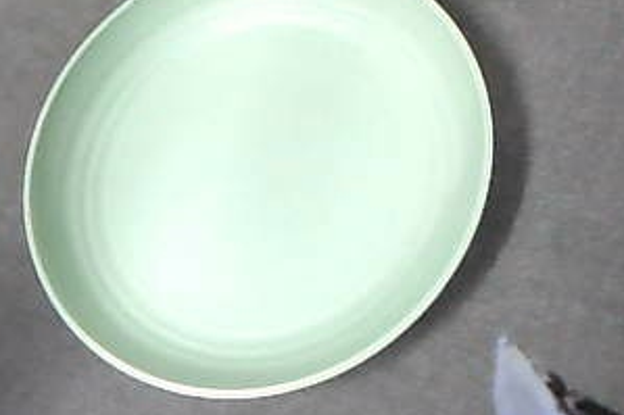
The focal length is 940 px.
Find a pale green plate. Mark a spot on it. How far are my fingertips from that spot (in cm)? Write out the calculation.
Where the fingertips would meet: pixel (183, 387), depth ≈ 13.4 cm
Pale green plate: pixel (257, 176), depth ≈ 40.2 cm
Ahead = object depth − fingertip depth = 40.2 − 13.4 = 26.8 cm
Right of the fingertips ≈ 3.2 cm
Down from the fingertips ≈ -3.8 cm
Total distance = √(ahead² + right² + down²) = √(26.8² + 3.2² + (-3.8)²) = 27.3 cm
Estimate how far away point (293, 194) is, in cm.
39.4
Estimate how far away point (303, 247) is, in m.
0.385
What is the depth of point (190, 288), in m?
0.395
